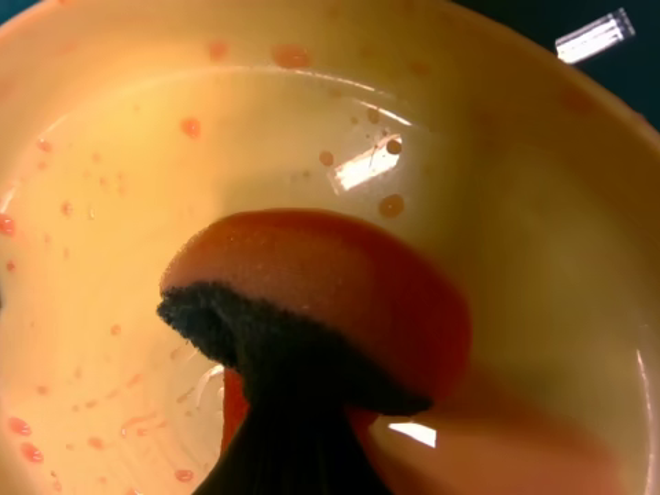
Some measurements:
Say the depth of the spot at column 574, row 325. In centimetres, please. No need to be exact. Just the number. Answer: 9
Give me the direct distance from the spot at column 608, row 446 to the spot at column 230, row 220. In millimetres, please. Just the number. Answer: 86
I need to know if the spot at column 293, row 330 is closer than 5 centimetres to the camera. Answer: No.
